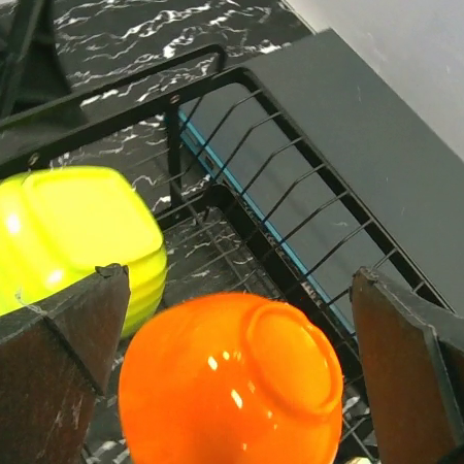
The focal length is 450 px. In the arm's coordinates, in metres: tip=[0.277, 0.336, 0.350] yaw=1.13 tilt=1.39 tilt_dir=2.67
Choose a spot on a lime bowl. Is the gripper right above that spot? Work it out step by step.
Lime bowl: at (55, 232)
Where the gripper would land: (224, 318)
Offset right in the picture ≈ -0.077 m
Offset up in the picture ≈ 0.037 m
Picture right, in the arm's axes = (cos(yaw), sin(yaw)) = (cos(1.13), sin(1.13)) = (0.427, 0.904)
Picture up, in the arm's axes = (-sin(yaw), cos(yaw)) = (-0.904, 0.427)
Move = offset right × picture right + offset up × picture up = -0.077 × (0.427, 0.904) + 0.037 × (-0.904, 0.427) = (-0.066, -0.054) m
Target = tip + move = (0.277, 0.336) + (-0.066, -0.054) = (0.211, 0.282) m
Length of the move = √((-0.066)² + (-0.054)²) = 0.085 m
Lined up (within 0.02 m)? 0.085 ≥ 0.02, so no
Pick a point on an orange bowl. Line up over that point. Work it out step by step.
Orange bowl: at (235, 383)
Where the gripper would land: (224, 318)
Offset right in the picture ≈ 0.005 m
Offset up in the picture ≈ -0.027 m
Picture right, in the arm's axes = (cos(yaw), sin(yaw)) = (cos(1.13), sin(1.13)) = (0.427, 0.904)
Picture up, in the arm's axes = (-sin(yaw), cos(yaw)) = (-0.904, 0.427)
Move = offset right × picture right + offset up × picture up = 0.005 × (0.427, 0.904) + (-0.027) × (-0.904, 0.427) = (0.027, -0.007) m
Target = tip + move = (0.277, 0.336) + (0.027, -0.007) = (0.304, 0.329) m
Length of the move = √(0.027² + (-0.007)²) = 0.028 m
Lined up to begin with (within 0.02 m)? 0.028 ≥ 0.02, so no
